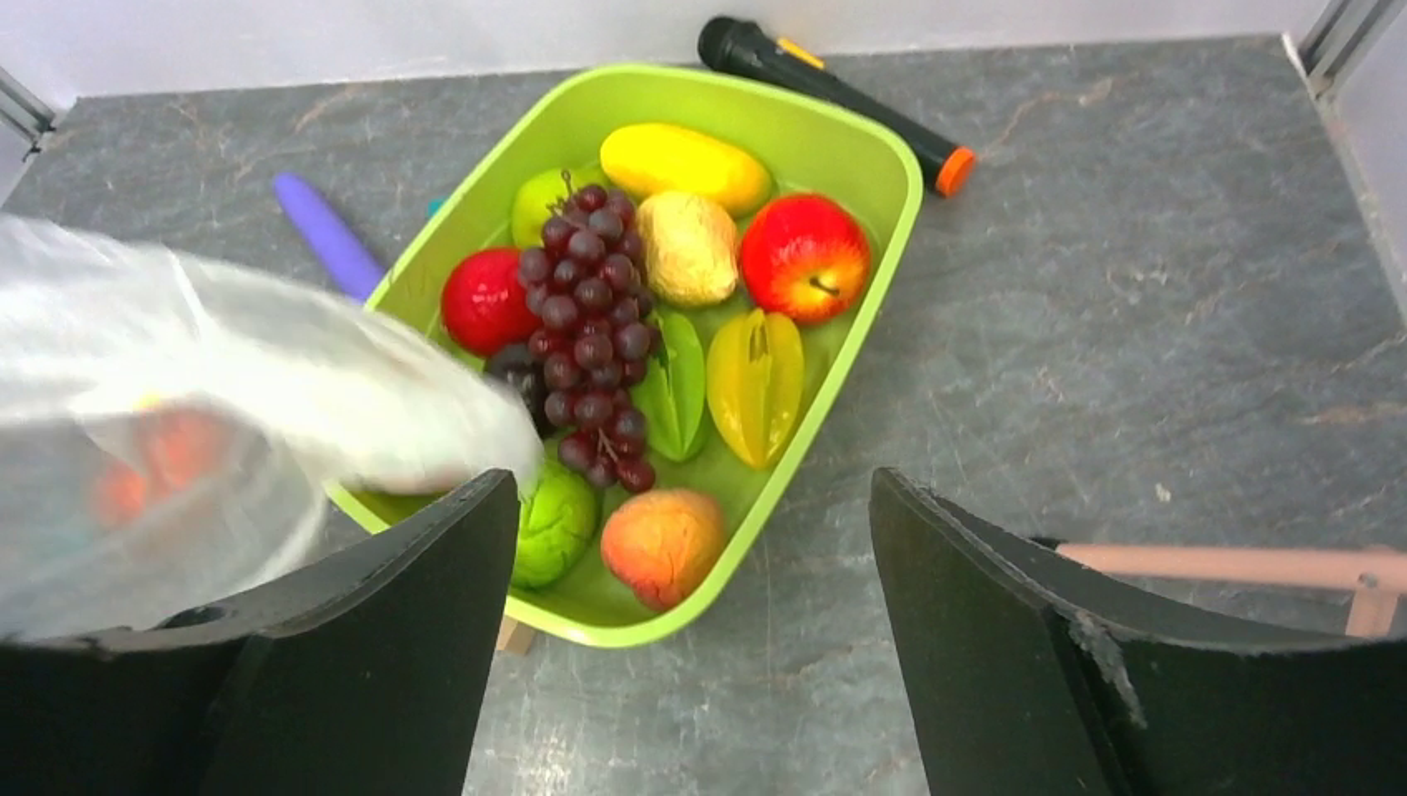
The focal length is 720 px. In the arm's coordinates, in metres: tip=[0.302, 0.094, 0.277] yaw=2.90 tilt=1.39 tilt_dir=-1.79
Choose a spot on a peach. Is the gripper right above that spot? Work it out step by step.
Peach: at (661, 534)
Going straight down, the gripper lands at: (775, 674)
Gap right in the picture ≈ -0.050 m
Gap up in the picture ≈ 0.058 m
Picture right, in the arm's axes = (cos(yaw), sin(yaw)) = (cos(2.90), sin(2.90)) = (-0.971, 0.239)
Picture up, in the arm's axes = (-sin(yaw), cos(yaw)) = (-0.239, -0.971)
Move = gap right × picture right + gap up × picture up = -0.050 × (-0.971, 0.239) + 0.058 × (-0.239, -0.971) = (0.035, -0.068) m
Goal = tip + move = (0.302, 0.094) + (0.035, -0.068) = (0.337, 0.026) m
Distance to move = √(0.035² + (-0.068)²) = 0.076 m
Lined up (within 0.02 m)? 0.076 ≥ 0.02, so no
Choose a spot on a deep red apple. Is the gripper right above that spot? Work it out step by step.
Deep red apple: at (803, 249)
Going straight down, the gripper lands at: (775, 674)
Gap right in the picture ≈ 0.032 m
Gap up in the picture ≈ 0.221 m
Picture right, in the arm's axes = (cos(yaw), sin(yaw)) = (cos(2.90), sin(2.90)) = (-0.971, 0.239)
Picture up, in the arm's axes = (-sin(yaw), cos(yaw)) = (-0.239, -0.971)
Move = gap right × picture right + gap up × picture up = 0.032 × (-0.971, 0.239) + 0.221 × (-0.239, -0.971) = (-0.084, -0.207) m
Goal = tip + move = (0.302, 0.094) + (-0.084, -0.207) = (0.218, -0.113) m
Distance to move = √((-0.084)² + (-0.207)²) = 0.223 m
Lined up (within 0.02 m)? 0.223 ≥ 0.02, so no
